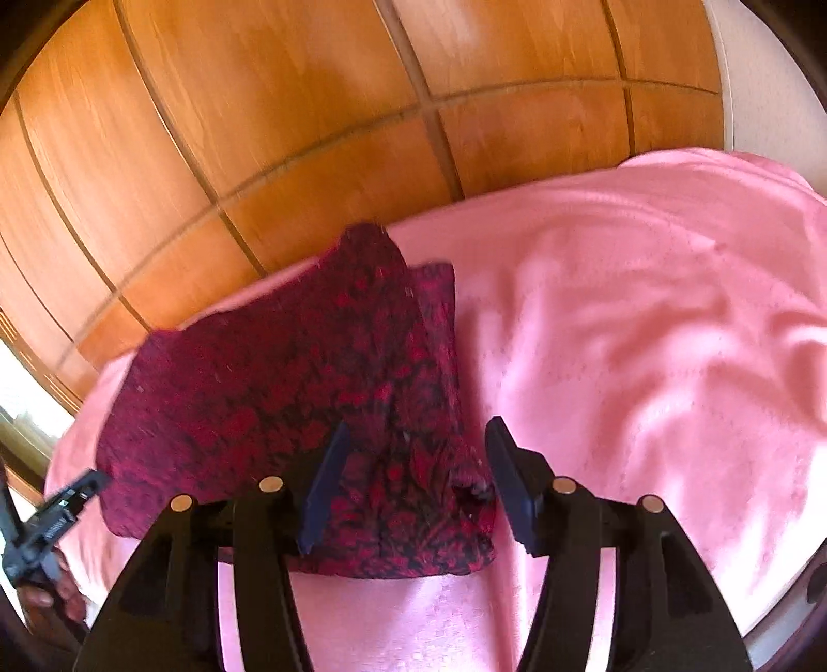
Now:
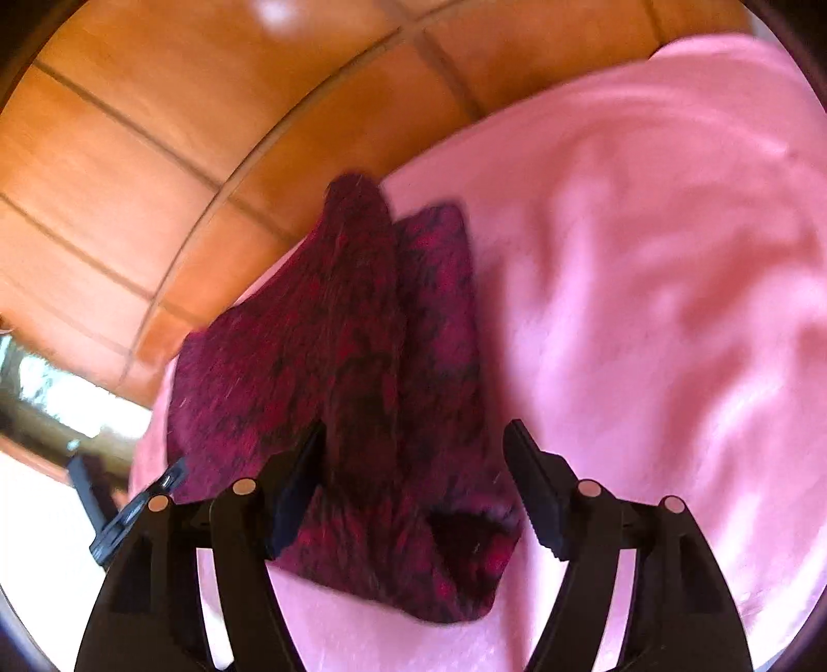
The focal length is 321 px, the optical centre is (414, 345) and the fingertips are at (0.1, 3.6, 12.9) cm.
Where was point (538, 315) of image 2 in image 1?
[501, 347]
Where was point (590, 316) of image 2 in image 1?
[540, 352]
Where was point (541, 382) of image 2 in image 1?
[502, 395]
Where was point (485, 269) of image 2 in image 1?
[460, 314]
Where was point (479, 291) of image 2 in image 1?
[456, 329]
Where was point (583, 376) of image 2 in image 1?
[535, 392]
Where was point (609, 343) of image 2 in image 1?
[554, 371]
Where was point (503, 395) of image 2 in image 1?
[472, 404]
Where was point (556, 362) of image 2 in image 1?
[514, 382]
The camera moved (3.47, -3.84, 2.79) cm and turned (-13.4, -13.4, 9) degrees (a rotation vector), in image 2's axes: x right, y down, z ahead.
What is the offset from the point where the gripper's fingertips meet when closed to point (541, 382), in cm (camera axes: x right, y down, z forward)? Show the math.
Same point in image 1: (502, 395)
Lens distortion: small
Without the rotation = (502, 395) rotated by (13.4, 13.4, -9) degrees = (591, 299)
Parallax in y = 299 - 382 = -83 px
Pixels from centre = 299 - 345 = -46 px
Depth = (focal length × move down - pixels from centre × move ahead) / parallax = (321 × (-3.84) - (-46) × 2.79) / (-83) = (-1232.64 - (-128.34)) / (-83) = -1104.3 / (-83) = 13.3 cm
Right of the camera ≈ 5.6 cm
Down from the camera ≈ 1.7 cm
From the fingertips = (right, down, depth) - fingertips = (5.6, 1.7, 13.3) - (0.1, 3.6, 12.9) = (5.5, -1.9, 0.4) cm
Would closing now pinch that exact spot? no
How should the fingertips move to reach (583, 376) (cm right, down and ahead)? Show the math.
Same point in image 1: (535, 392)
Lens distortion: large, but it mostly cancels out here
Without the rotation = (535, 392) rotated by (13.4, 13.4, -9) degrees = (632, 289)
Parallax in y = 289 - 376 = -87 px
Pixels from centre = 289 - 345 = -56 px
Depth = (focal length × move down - pixels from centre × move ahead) / parallax = (321 × (-3.84) - (-56) × 2.79) / (-87) = (-1232.64 - (-156.24)) / (-87) = -1076.4 / (-87) = 12.4 cm
Right of the camera ≈ 7.3 cm
Down from the camera ≈ 1.3 cm
From the fingertips = (right, down, depth) - fingertips = (7.3, 1.3, 12.4) - (0.1, 3.6, 12.9) = (7.2, -2.3, -0.5) cm
Would closing now pinch that exact spot? no
